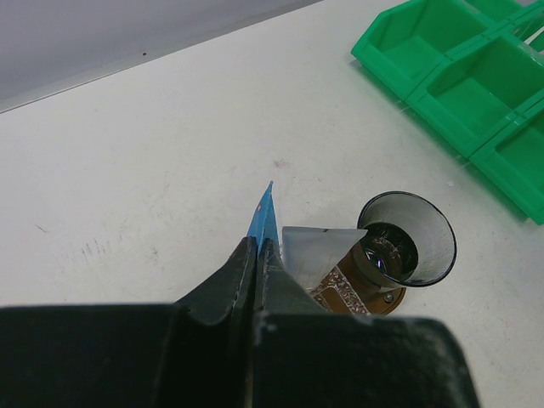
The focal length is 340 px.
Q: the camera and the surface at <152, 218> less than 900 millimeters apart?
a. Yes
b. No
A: a.
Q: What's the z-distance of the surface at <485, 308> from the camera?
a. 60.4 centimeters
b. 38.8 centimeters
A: b.
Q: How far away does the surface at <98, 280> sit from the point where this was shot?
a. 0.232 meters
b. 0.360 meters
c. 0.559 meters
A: b.
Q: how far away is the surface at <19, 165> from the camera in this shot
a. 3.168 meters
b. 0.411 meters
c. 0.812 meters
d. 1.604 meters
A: b.
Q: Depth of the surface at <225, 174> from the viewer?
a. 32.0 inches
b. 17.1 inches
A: b.
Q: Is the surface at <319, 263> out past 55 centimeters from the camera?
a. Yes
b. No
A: b.
